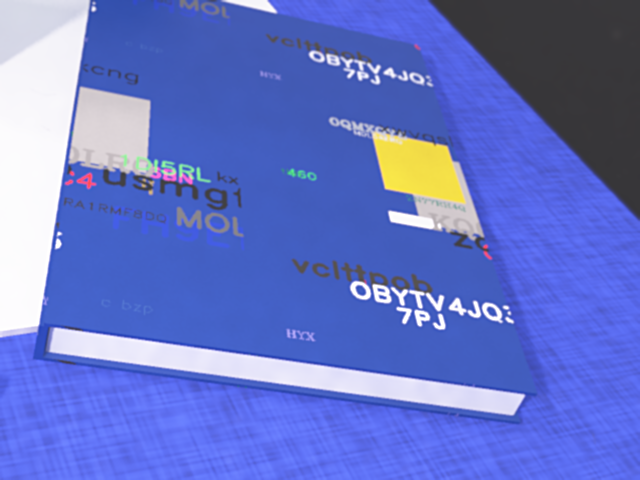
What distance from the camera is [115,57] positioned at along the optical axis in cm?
32.3

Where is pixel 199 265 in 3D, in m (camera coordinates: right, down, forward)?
(-0.030, 0.006, 0.259)

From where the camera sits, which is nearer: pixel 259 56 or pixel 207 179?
pixel 207 179

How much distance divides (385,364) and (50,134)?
12.2 centimetres

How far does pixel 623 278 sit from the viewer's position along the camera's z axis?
0.337m

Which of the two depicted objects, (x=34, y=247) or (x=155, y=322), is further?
(x=34, y=247)

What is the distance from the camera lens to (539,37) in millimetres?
2285

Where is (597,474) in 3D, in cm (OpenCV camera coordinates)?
(6.9, 5.8, 26.4)

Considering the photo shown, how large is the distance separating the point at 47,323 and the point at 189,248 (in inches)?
1.81

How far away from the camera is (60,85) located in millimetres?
324

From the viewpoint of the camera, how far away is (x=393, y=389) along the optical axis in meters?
0.256

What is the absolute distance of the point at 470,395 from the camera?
10.26 inches

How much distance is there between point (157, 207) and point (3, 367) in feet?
0.196

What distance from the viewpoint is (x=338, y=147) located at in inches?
12.64

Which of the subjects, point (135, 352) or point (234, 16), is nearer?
point (135, 352)

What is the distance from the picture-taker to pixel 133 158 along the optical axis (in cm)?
28.6

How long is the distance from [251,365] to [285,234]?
45 mm
